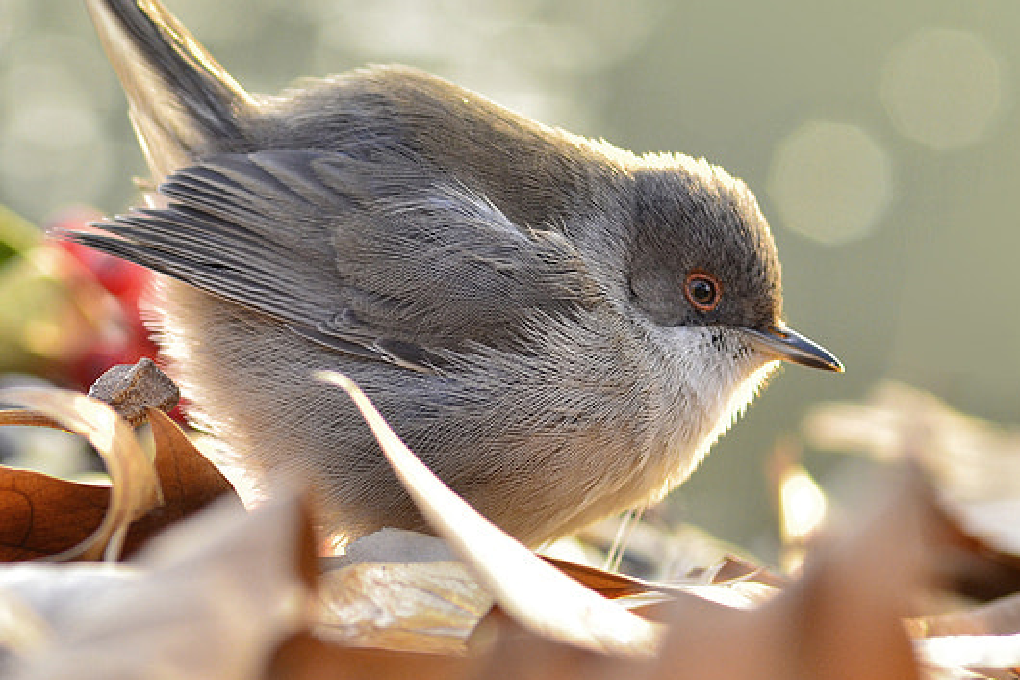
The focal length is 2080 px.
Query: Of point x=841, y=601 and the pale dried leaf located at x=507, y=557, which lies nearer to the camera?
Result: Looks like point x=841, y=601.
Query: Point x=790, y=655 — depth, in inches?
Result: Close to 6.7 in.
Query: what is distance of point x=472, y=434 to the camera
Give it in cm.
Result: The camera is 35.3 cm from point x=472, y=434.
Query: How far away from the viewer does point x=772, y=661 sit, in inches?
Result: Estimated at 6.7 in.
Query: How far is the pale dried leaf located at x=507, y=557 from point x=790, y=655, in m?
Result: About 0.043 m, straight-line.
